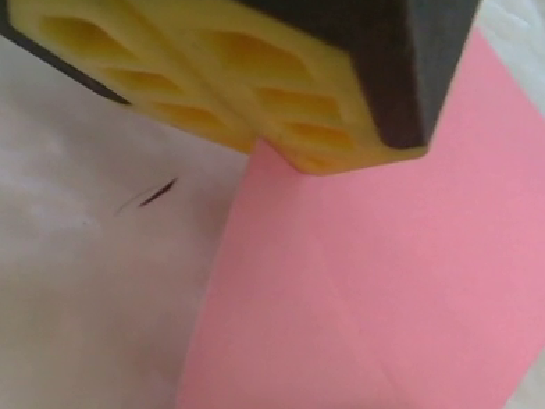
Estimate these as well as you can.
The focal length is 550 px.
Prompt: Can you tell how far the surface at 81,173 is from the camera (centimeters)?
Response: Around 12.9 cm.

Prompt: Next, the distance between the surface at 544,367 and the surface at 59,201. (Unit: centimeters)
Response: Around 15.2 cm.

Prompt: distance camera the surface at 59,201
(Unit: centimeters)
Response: Around 12.3 cm.

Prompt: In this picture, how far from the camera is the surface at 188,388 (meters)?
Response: Around 0.107 m.

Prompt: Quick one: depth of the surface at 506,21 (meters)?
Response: Around 0.280 m.

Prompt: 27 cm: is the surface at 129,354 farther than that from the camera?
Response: No.

